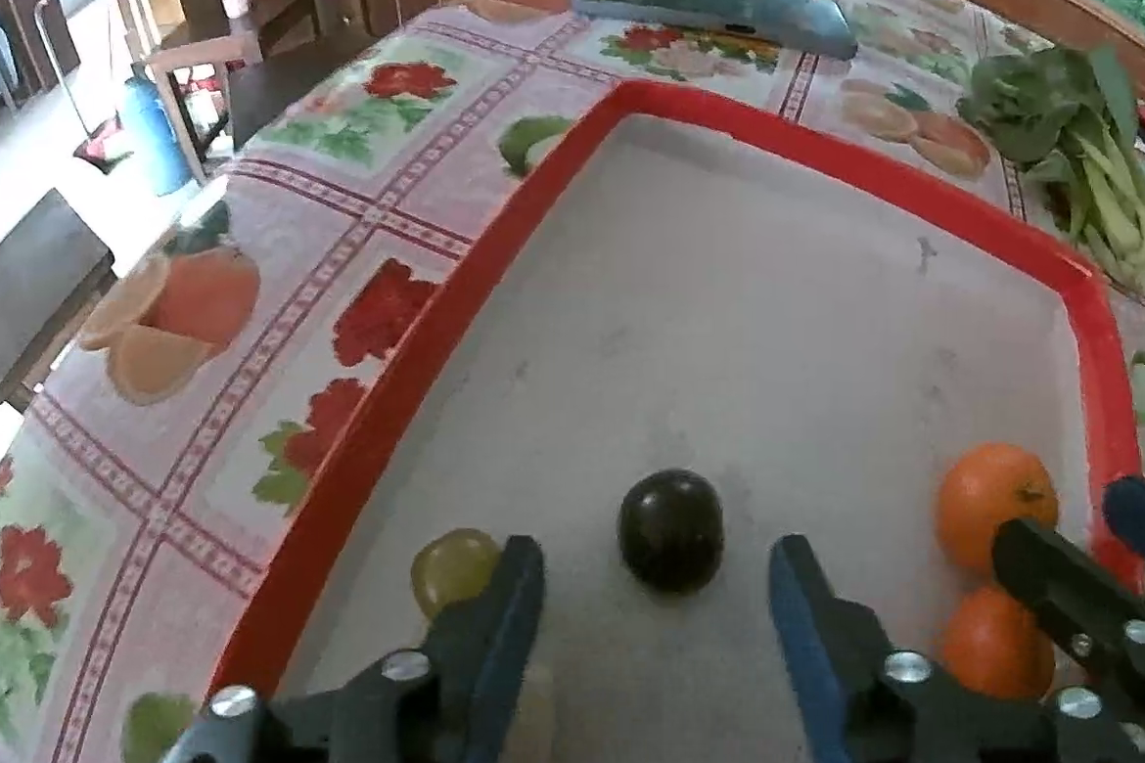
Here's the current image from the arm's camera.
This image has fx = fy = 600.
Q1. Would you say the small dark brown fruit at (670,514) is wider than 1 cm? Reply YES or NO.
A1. YES

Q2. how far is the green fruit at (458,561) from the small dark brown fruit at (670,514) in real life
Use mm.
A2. Straight line: 46 mm.

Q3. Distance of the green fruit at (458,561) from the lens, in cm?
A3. That's 11.7 cm.

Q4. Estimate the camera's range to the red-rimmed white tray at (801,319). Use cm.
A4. Around 18.4 cm.

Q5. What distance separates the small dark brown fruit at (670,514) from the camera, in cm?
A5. 12.7 cm, roughly.

